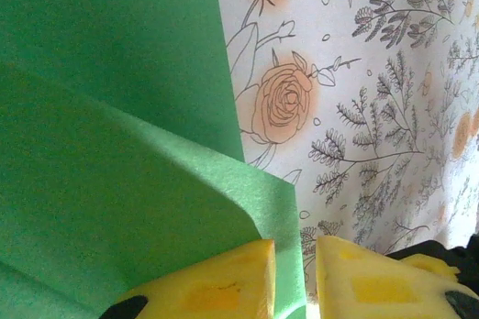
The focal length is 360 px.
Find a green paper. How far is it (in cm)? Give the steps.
Location: (117, 23)
Endpoints: (14, 63), (224, 50)
Apparent span = √((224 - 14)² + (63 - 50)²) = 210 px
True span ≈ 4.3 cm
Depth = focal length × true span / apparent span = 360 × 4.3 / 210 = 7.4 cm
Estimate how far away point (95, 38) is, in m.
0.066
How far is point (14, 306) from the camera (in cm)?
6.6
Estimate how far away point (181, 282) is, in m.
0.069
